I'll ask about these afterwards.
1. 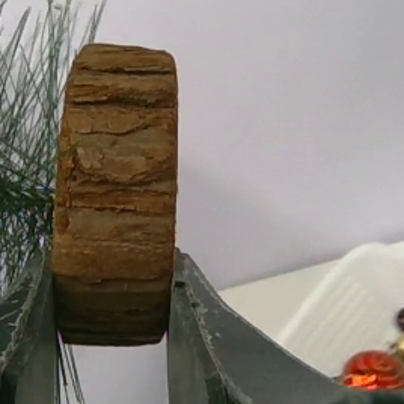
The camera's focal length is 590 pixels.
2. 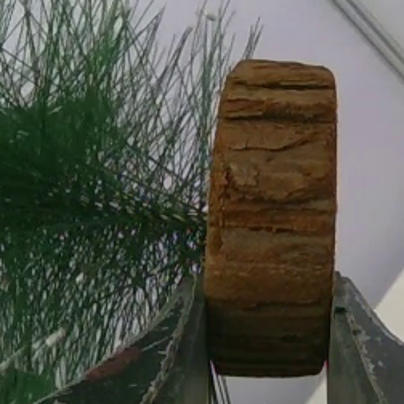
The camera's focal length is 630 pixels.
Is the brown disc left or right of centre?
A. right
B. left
A. right
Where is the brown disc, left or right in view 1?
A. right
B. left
B. left
